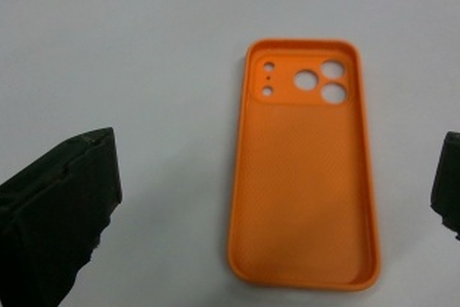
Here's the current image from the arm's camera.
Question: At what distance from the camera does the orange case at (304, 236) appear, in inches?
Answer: I'd estimate 7 in.

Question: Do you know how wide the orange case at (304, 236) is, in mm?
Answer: The orange case at (304, 236): about 76 mm.

